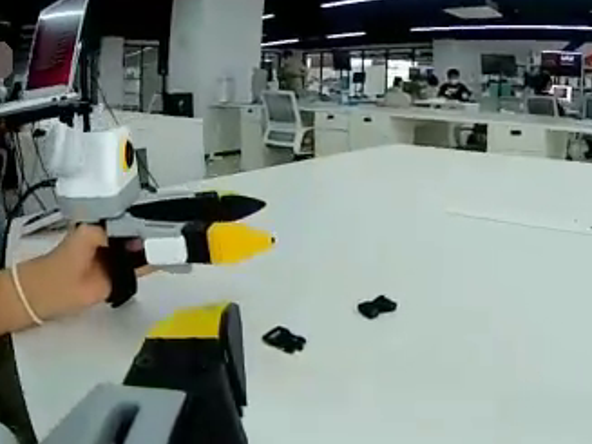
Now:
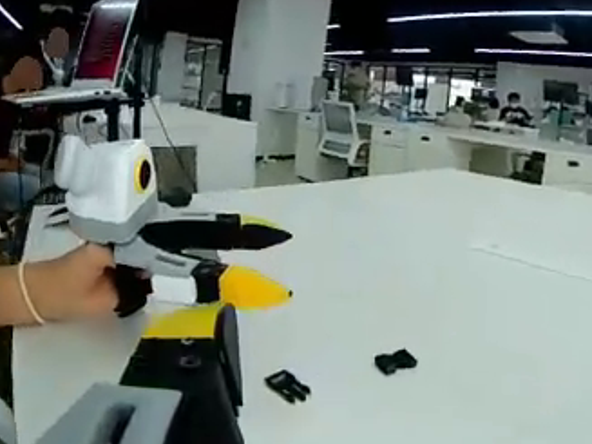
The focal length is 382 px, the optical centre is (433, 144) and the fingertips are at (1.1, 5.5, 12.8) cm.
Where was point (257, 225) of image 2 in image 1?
[234, 196]
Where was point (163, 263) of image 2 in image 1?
[153, 228]
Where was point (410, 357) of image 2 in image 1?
[389, 302]
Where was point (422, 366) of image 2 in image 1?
[402, 312]
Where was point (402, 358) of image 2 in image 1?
[382, 304]
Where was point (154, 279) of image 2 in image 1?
[146, 245]
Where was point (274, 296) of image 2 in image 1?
[258, 243]
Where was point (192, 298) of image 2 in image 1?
[183, 257]
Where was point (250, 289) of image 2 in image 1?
[236, 240]
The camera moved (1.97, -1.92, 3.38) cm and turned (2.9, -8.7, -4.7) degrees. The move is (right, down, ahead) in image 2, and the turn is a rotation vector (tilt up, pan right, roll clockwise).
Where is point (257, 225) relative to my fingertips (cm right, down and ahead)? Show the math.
Same point in image 1: (234, 196)
Lens distortion: too large to triangulate
Depth by eye ~ 30.3 cm
Right of the camera ~ -15.3 cm
Down from the camera ~ 7.1 cm
Offset = (right, down, depth) - fingertips = (-15.3, 7.1, 30.3) - (1.1, 5.5, 12.8) = (-16.4, 1.6, 17.5) cm
Is that point where the fingertips would close? no
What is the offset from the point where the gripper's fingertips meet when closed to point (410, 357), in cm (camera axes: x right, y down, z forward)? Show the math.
Same point in image 1: (389, 302)
Lens distortion: too large to triangulate
Depth by eye ~ 27.0 cm
Right of the camera ~ -1.9 cm
Down from the camera ~ 17.1 cm
Offset = (right, down, depth) - fingertips = (-1.9, 17.1, 27.0) - (1.1, 5.5, 12.8) = (-3.0, 11.6, 14.2) cm
Is that point where the fingertips would close? no
